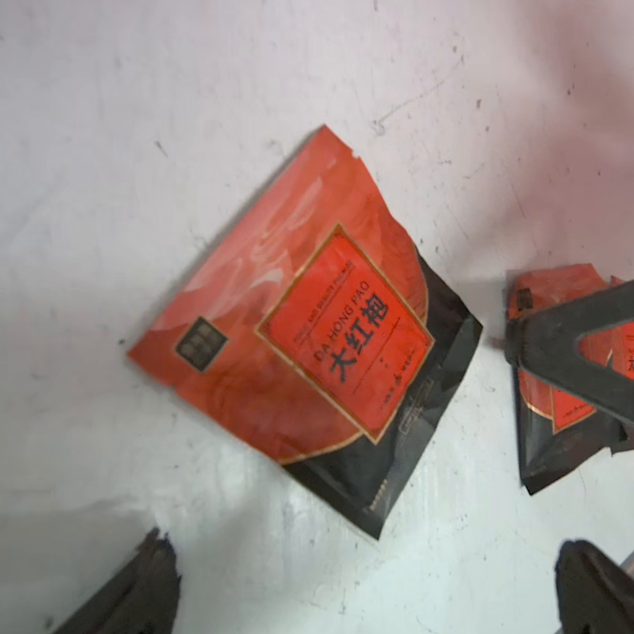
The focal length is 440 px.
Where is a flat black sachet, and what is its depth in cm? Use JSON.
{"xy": [307, 345], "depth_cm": 11.6}
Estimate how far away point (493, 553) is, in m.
0.175
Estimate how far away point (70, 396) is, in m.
0.087
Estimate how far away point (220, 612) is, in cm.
10.5
